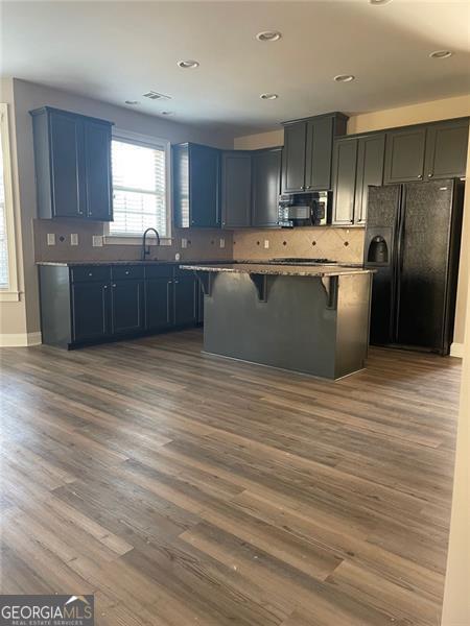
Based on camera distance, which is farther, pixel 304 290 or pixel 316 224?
pixel 316 224

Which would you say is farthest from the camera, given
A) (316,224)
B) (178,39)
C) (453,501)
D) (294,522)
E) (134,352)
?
(316,224)

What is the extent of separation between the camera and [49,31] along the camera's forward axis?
3766 millimetres

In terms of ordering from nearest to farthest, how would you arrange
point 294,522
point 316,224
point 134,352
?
1. point 294,522
2. point 134,352
3. point 316,224

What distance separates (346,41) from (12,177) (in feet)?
11.9

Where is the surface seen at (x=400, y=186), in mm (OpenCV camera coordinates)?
(1800, -1380, 5082)

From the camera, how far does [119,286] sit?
543 centimetres

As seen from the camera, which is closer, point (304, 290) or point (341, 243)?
point (304, 290)

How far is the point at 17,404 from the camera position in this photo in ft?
10.9

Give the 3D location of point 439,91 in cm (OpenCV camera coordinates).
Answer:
(222, -241, 507)

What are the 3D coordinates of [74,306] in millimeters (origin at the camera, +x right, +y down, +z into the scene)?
(-1712, -73, 4992)

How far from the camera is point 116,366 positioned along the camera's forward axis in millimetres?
4406

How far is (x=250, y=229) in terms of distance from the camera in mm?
7402

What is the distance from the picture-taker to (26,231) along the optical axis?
519 cm

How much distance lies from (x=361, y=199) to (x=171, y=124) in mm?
2899

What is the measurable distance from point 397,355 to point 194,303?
276 cm

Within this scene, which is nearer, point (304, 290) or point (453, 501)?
point (453, 501)

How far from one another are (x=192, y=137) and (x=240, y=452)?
5597 millimetres

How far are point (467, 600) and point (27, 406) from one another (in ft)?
9.89

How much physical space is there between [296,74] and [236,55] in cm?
74

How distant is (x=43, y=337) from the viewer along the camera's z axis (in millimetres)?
5406

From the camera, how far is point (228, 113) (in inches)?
242

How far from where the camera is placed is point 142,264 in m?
5.67
